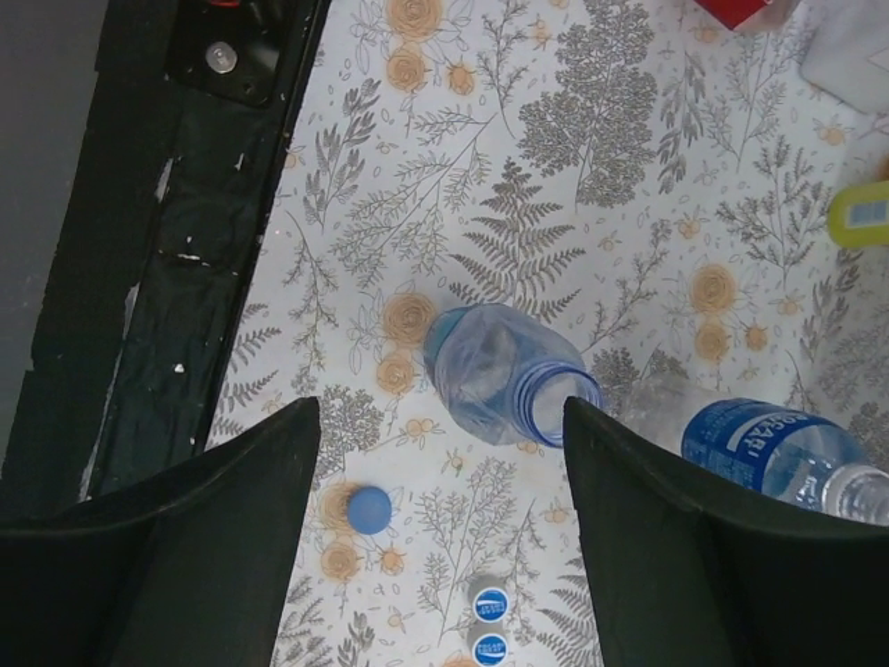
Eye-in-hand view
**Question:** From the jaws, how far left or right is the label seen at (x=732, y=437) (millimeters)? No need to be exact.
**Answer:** 154 right

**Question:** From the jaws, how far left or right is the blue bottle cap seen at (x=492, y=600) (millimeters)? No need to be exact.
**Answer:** 37 right

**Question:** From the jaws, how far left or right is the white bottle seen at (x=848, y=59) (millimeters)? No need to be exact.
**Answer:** 285 right

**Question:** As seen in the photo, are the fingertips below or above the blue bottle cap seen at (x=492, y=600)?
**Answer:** above

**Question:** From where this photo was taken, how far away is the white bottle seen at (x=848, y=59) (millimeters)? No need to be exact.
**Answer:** 382

